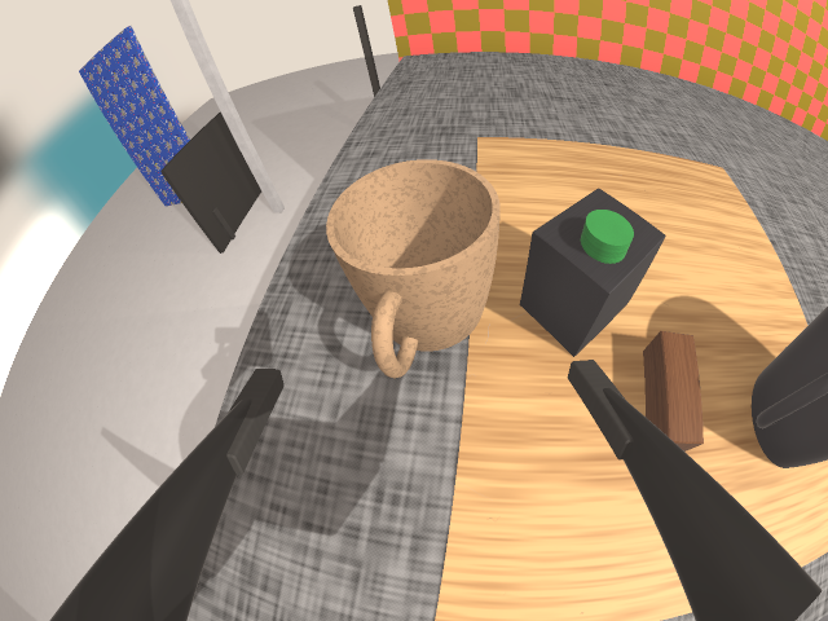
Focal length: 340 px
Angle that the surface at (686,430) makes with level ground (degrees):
0
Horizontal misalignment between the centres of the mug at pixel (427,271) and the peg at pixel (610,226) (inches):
4.1
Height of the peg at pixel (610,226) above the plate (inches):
0.5
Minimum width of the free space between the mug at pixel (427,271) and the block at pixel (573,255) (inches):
0.7
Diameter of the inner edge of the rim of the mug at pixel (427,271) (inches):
3.3
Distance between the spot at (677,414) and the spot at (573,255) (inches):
4.3
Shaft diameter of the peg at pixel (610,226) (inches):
1.1
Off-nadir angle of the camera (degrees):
34
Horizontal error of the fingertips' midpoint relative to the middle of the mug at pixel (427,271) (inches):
3.9
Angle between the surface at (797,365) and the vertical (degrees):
3
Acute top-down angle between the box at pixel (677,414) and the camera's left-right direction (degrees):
76
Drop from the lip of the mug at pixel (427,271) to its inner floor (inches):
3.3
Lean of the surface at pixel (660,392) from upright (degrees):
1
